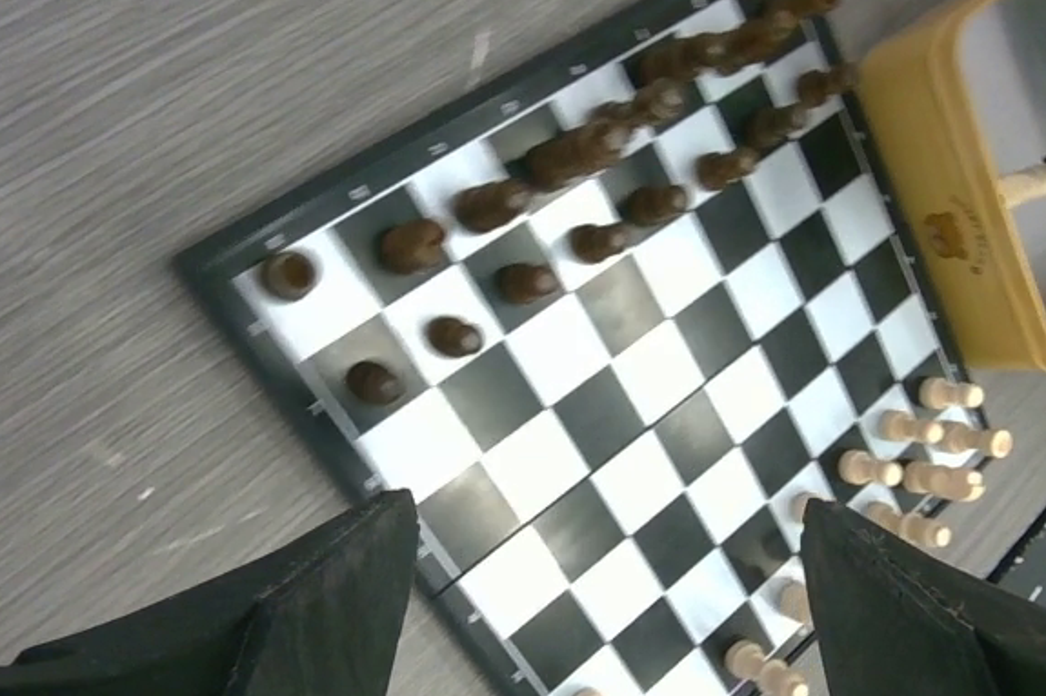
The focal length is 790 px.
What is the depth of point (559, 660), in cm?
31.4
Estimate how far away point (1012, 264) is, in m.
0.362
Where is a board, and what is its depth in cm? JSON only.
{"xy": [606, 449], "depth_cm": 31.5}
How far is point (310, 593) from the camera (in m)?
0.100
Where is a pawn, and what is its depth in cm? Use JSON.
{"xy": [724, 168], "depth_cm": 31.0}
